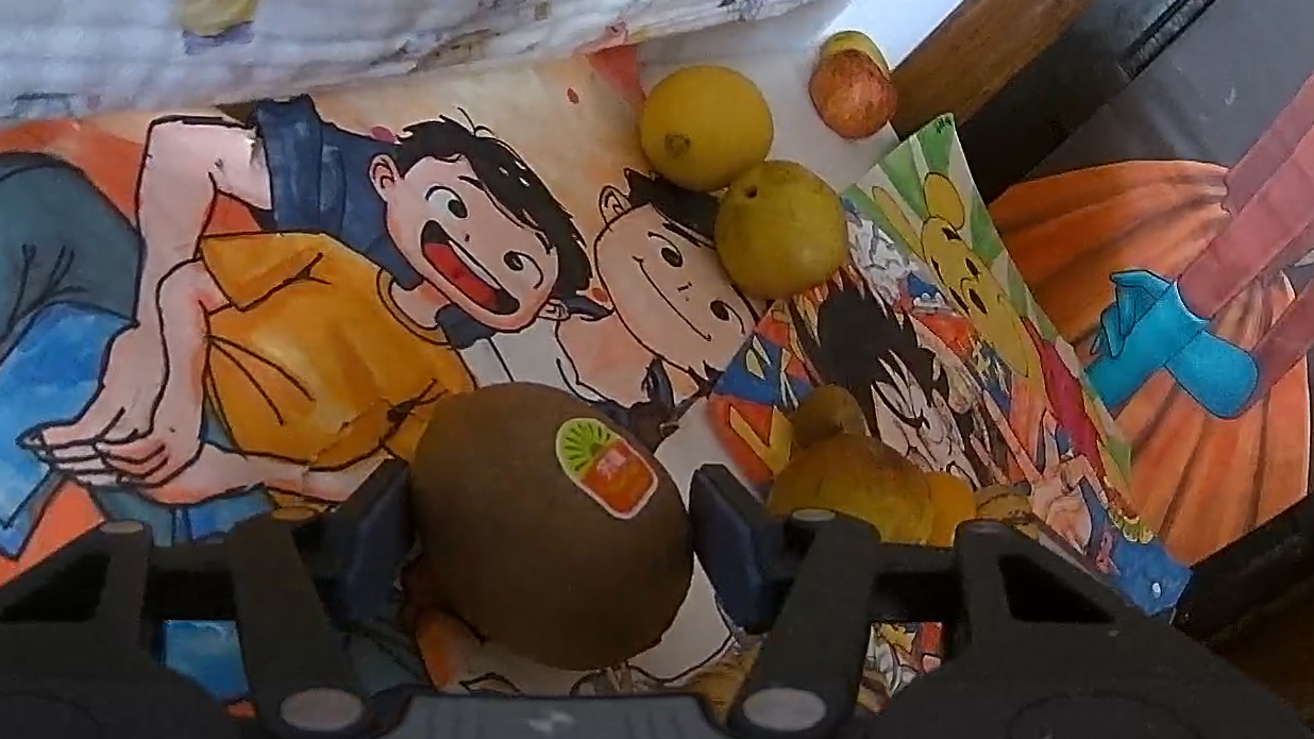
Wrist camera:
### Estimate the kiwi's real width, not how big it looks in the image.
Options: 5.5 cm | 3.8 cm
5.5 cm

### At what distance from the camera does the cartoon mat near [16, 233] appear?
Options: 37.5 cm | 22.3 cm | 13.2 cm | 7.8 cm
13.2 cm

